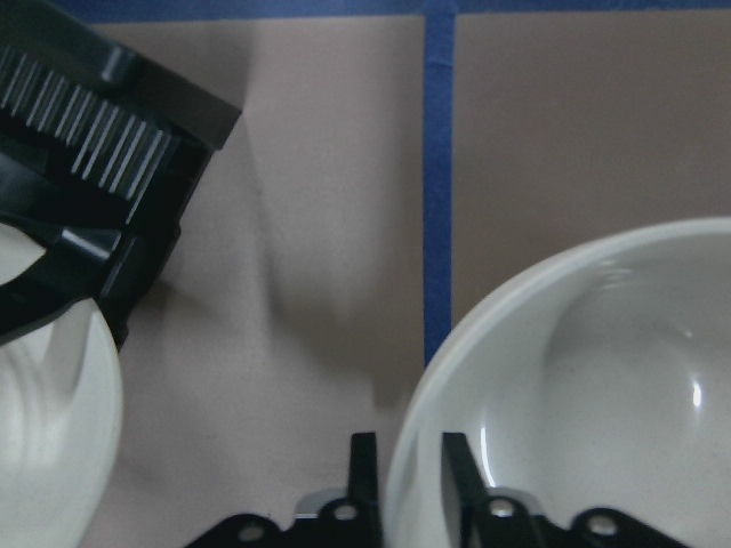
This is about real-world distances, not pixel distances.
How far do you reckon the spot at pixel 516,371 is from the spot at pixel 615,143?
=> ~0.084m
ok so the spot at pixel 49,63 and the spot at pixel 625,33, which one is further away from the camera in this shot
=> the spot at pixel 625,33
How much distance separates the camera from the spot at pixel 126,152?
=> ~0.165m
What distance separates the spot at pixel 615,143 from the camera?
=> ~0.178m
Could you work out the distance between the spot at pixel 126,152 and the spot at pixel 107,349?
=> ~0.062m
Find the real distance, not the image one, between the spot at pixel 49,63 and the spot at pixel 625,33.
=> ~0.167m
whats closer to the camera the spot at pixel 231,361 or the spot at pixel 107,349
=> the spot at pixel 107,349
